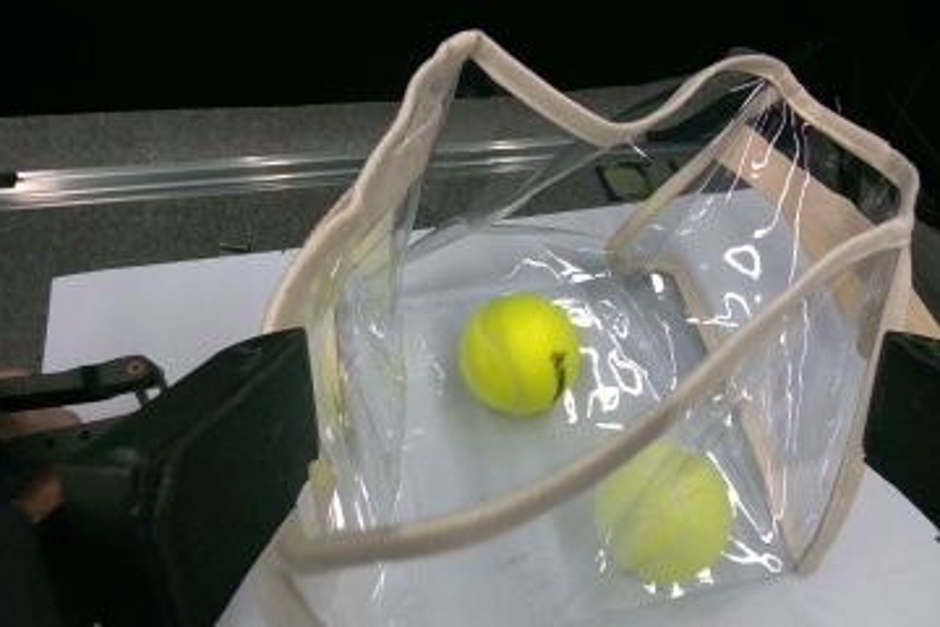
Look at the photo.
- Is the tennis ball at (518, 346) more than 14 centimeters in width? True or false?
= false
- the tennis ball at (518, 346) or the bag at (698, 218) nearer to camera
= tennis ball
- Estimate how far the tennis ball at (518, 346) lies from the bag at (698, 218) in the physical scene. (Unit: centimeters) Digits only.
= 21.0
